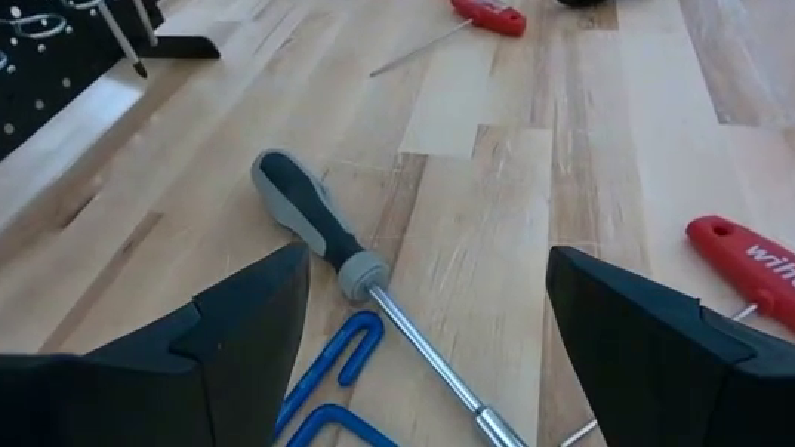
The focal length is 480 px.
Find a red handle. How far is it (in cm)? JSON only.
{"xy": [794, 293], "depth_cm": 18.7}
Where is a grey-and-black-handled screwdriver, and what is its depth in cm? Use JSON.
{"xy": [298, 202], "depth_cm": 24.2}
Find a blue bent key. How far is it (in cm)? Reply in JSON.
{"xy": [363, 321], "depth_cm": 21.3}
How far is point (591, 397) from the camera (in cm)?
8.9
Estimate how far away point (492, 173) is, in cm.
27.3
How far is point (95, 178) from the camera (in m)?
0.320
